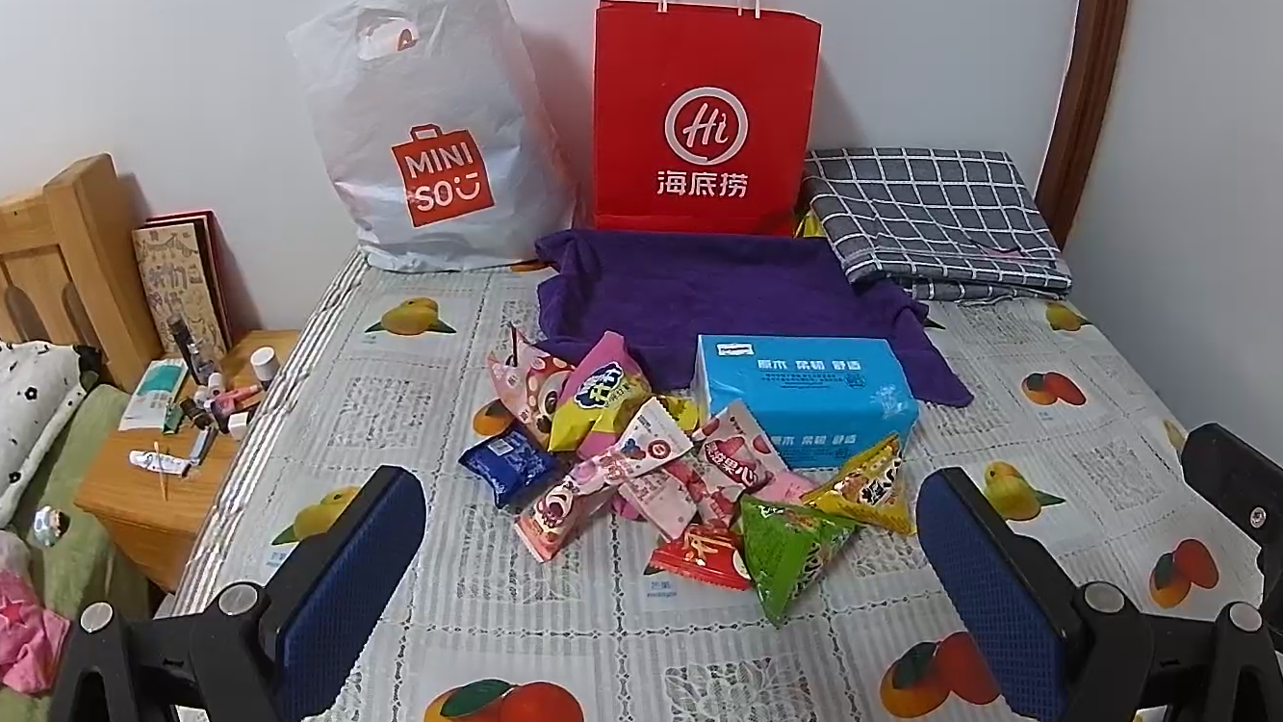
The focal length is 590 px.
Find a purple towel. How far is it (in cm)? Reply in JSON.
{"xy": [703, 297], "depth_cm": 58.8}
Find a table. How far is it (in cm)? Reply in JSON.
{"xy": [528, 607], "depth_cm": 30.2}
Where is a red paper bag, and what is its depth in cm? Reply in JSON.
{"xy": [705, 136], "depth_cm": 58.9}
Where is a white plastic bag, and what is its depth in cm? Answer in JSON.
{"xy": [426, 136], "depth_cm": 51.8}
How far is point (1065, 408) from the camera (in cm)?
47.3
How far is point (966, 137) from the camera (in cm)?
74.1
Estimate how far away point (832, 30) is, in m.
0.647
